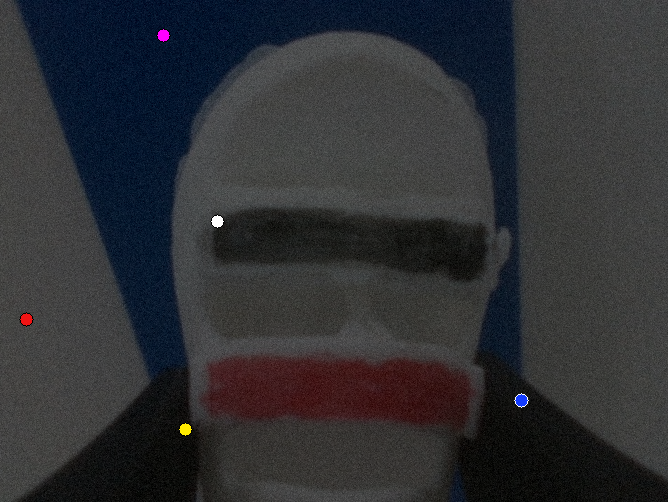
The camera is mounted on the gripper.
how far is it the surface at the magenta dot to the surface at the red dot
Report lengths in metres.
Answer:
approximately 0.079 m
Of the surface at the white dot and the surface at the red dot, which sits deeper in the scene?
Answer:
the surface at the red dot
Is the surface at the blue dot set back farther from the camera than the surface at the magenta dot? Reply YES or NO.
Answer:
NO
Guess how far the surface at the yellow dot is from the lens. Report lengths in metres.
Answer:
approximately 0.102 m
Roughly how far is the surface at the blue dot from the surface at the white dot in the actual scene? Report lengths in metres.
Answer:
approximately 0.054 m
